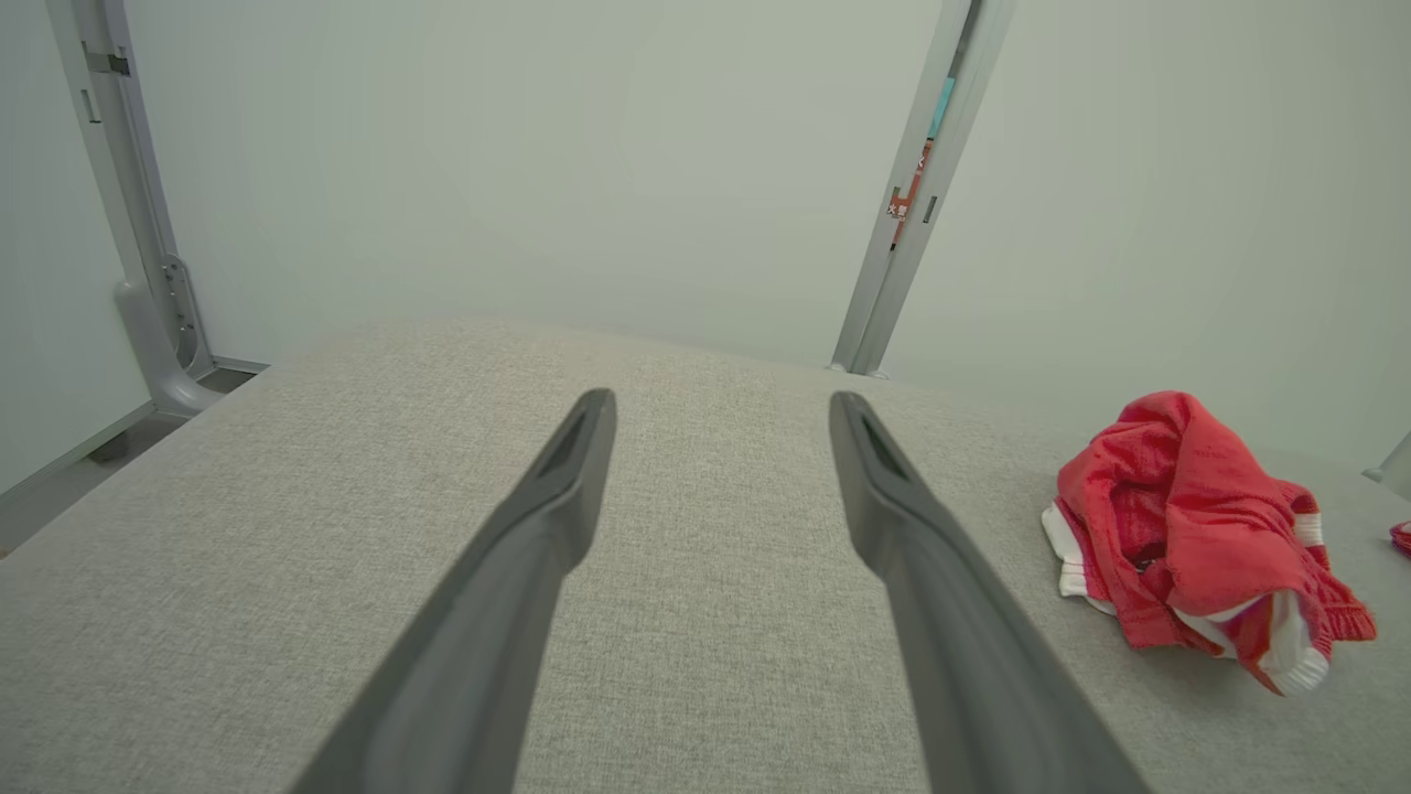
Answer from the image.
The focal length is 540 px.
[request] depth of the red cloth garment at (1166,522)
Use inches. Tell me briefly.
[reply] Somewhere near 9.8 inches.
